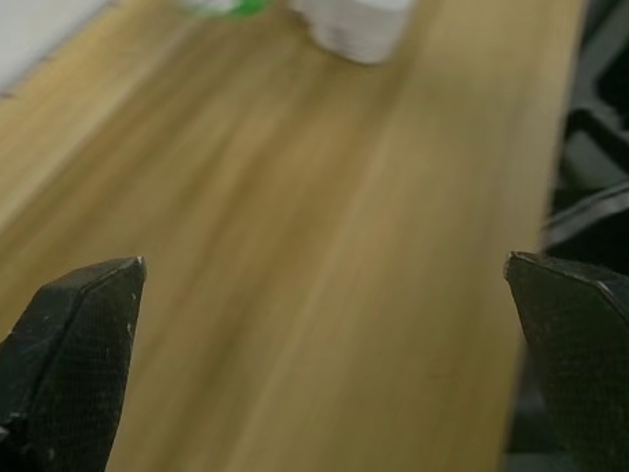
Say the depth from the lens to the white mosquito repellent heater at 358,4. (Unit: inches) 13.0 inches or so.
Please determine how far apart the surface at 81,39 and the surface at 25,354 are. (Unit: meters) Roughly 0.310 meters.
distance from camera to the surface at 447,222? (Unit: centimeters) 30.7 centimeters, roughly.
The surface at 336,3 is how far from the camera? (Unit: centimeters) It's about 33.6 centimeters away.
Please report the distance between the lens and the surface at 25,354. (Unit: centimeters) Its depth is about 6.5 centimeters.
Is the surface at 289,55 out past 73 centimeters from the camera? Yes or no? No.
